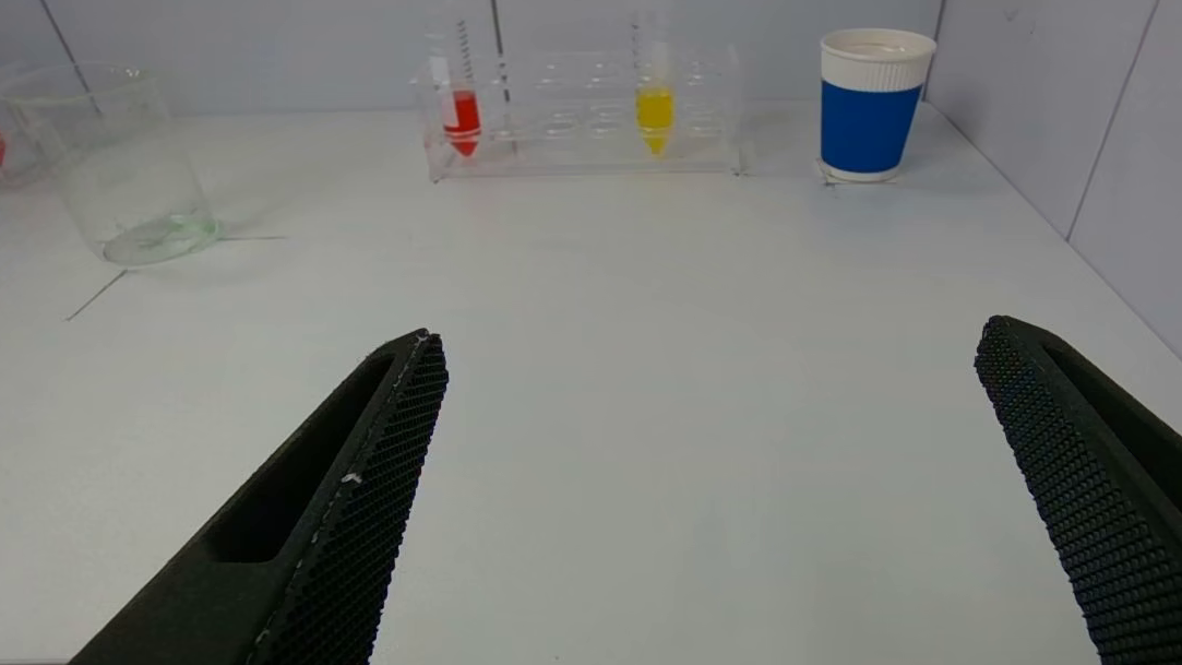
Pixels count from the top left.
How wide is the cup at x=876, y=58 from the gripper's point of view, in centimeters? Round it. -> roughly 6 centimetres
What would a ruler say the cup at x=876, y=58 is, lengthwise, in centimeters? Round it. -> roughly 11 centimetres
